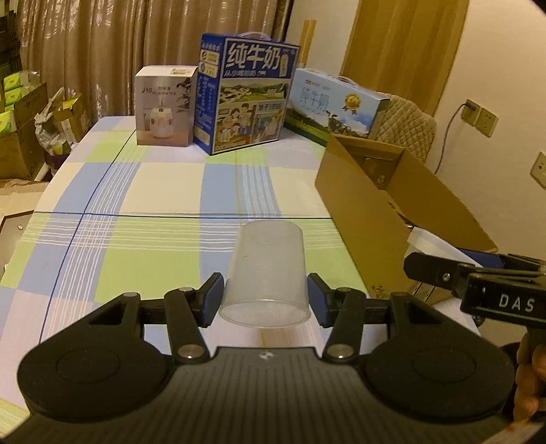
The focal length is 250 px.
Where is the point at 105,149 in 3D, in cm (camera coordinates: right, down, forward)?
(-39.0, -16.3, 51.7)

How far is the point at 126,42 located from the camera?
1.066m

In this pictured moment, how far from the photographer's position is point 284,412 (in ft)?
0.132

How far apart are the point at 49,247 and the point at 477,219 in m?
1.180

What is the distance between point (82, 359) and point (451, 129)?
1150mm

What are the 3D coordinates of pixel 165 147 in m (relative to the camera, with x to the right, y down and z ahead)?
(-0.243, -0.168, 0.565)

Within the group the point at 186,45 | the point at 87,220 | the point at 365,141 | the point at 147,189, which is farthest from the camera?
the point at 186,45

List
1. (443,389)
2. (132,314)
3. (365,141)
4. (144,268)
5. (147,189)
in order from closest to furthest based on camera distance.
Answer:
(443,389), (132,314), (144,268), (147,189), (365,141)

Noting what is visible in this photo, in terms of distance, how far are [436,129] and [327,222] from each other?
0.818 metres

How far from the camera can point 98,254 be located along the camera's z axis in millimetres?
315

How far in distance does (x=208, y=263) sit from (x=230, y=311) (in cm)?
22.4

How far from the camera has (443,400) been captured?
34 millimetres

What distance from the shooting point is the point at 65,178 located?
41.2 cm

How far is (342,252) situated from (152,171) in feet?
1.317

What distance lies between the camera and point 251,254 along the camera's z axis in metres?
0.151

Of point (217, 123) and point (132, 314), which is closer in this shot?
point (132, 314)

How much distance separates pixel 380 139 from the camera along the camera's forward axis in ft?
2.704

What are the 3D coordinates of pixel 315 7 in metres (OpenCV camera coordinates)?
(0.220, -0.927, 0.831)

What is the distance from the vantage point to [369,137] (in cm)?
64.7

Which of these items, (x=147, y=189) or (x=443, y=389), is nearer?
(x=443, y=389)

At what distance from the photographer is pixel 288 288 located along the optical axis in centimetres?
13.3

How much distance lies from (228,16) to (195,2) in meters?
0.219

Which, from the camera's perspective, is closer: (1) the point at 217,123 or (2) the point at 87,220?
(2) the point at 87,220
